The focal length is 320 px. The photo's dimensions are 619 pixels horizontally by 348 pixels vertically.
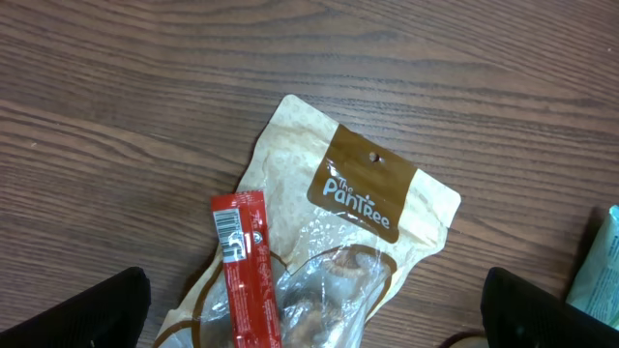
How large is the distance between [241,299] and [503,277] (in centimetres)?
15.1

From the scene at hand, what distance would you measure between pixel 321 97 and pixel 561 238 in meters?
0.231

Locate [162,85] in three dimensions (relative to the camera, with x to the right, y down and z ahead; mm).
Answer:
(-100, -61, 211)

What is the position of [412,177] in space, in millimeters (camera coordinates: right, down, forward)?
(76, 2, 233)

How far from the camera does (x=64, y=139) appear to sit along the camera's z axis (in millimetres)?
204

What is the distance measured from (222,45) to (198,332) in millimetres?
189

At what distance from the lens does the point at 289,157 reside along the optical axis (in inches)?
8.06

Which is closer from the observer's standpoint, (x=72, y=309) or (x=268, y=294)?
(x=72, y=309)

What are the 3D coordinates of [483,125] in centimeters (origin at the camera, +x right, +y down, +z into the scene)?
(13.6, -3.9, 24.5)

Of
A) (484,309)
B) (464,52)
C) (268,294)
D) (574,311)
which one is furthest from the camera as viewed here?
(464,52)

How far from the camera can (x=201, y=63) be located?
0.214 metres

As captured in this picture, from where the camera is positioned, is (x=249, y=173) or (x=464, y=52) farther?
(x=464, y=52)

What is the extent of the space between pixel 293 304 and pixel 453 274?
0.130m

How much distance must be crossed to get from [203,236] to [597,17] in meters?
0.356

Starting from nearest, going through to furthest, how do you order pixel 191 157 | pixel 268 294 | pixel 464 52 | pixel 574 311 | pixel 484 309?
pixel 574 311
pixel 484 309
pixel 268 294
pixel 191 157
pixel 464 52

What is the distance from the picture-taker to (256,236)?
19.9cm

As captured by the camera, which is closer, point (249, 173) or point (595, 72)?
point (249, 173)

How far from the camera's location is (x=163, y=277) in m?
0.216

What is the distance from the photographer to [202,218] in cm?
21.8

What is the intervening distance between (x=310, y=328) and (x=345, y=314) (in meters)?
0.025

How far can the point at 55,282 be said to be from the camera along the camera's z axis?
8.13 inches

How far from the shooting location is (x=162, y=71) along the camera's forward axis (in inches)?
8.31

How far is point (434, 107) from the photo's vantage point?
23.9cm
